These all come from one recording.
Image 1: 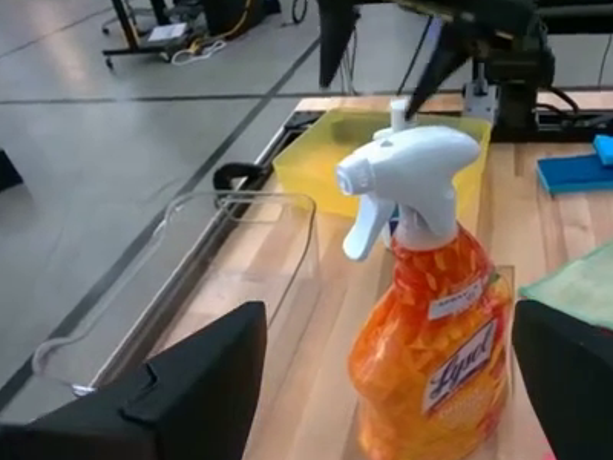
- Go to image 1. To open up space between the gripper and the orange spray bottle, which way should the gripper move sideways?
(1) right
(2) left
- 2
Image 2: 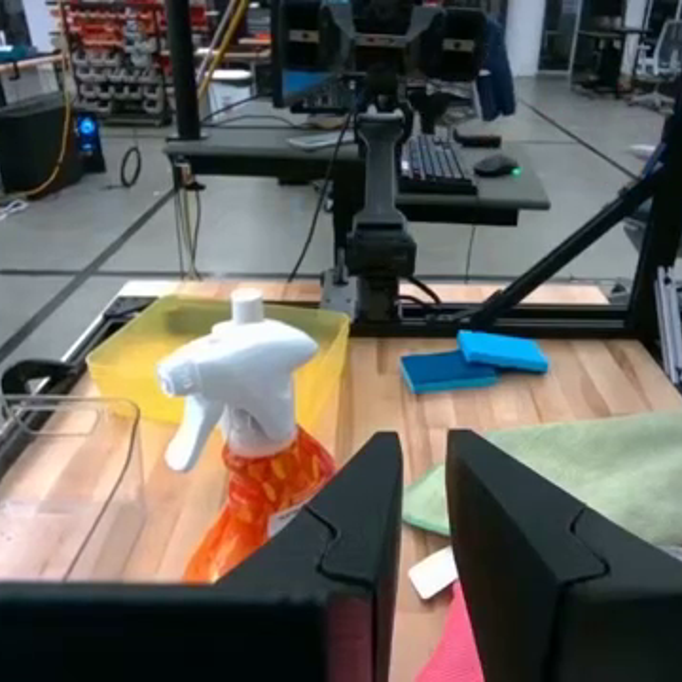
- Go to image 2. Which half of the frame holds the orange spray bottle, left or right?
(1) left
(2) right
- 1
